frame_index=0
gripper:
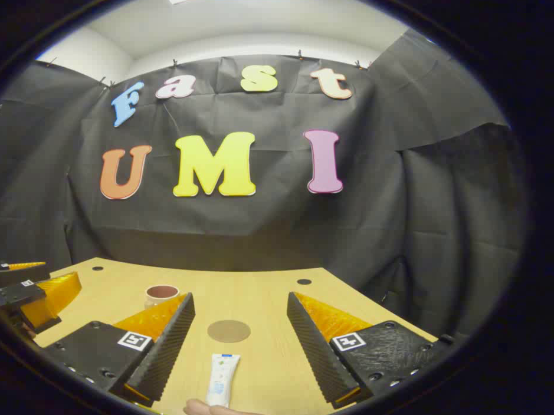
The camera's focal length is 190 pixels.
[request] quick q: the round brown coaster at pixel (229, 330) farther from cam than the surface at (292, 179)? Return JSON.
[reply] {"estimate": false}
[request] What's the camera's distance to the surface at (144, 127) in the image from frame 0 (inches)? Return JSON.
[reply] {"estimate_in": 26.7}
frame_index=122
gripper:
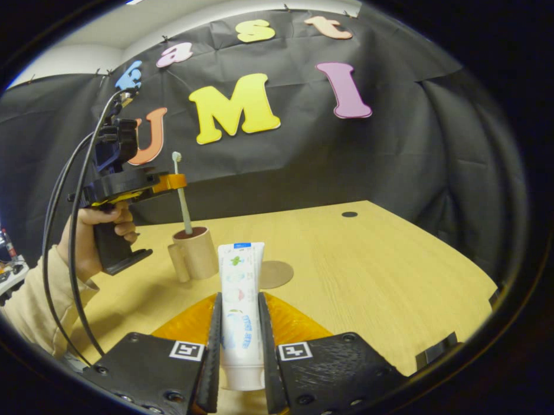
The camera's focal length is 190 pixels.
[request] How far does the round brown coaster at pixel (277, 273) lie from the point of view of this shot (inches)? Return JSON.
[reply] {"estimate_in": 11.9}
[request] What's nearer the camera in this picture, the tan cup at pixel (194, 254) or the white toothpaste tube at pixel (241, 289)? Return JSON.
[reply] {"estimate": "white toothpaste tube"}
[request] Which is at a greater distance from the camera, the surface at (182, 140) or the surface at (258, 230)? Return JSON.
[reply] {"estimate": "surface at (182, 140)"}
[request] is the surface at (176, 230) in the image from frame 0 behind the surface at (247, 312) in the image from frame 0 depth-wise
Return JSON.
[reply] {"estimate": true}
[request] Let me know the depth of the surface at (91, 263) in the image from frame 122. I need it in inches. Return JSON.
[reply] {"estimate_in": 5.0}
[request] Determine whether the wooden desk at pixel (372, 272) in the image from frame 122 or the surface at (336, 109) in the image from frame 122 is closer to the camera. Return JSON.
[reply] {"estimate": "wooden desk at pixel (372, 272) in the image from frame 122"}
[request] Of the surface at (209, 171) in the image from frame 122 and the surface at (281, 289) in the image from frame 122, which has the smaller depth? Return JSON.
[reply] {"estimate": "surface at (281, 289) in the image from frame 122"}
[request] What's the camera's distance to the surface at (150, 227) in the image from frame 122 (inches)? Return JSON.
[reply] {"estimate_in": 28.0}
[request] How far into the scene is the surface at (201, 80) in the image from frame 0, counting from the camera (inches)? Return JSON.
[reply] {"estimate_in": 28.5}
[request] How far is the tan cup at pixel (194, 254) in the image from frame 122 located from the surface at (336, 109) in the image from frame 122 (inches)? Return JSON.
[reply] {"estimate_in": 26.2}
